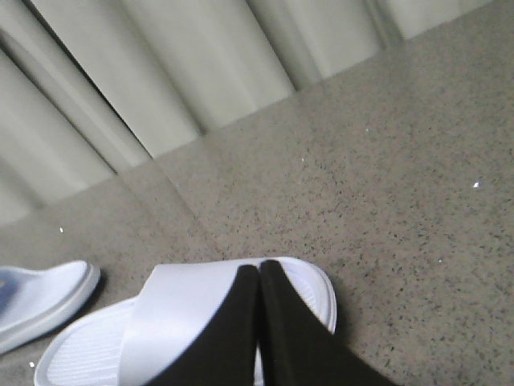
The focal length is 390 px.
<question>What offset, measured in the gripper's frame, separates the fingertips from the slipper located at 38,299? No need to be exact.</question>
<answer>Left: 22 centimetres, down: 17 centimetres, forward: 23 centimetres</answer>
